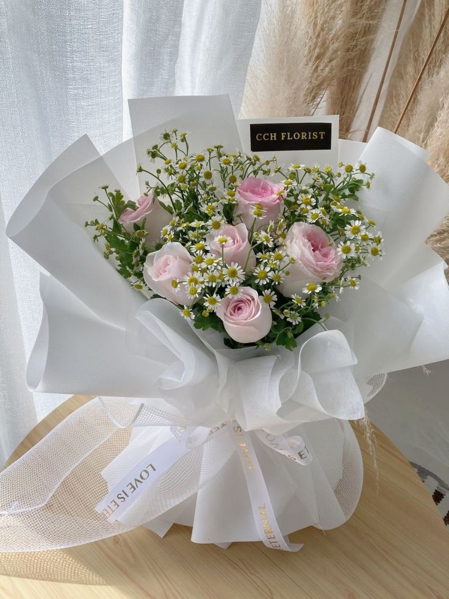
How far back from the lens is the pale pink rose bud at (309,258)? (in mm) About 757 millimeters from the camera.
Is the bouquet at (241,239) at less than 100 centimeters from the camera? Yes.
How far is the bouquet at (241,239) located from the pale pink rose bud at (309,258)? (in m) Approximately 0.065 meters.
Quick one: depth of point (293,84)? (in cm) The camera is 107.8 centimeters from point (293,84).
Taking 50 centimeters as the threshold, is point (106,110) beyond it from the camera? Yes.
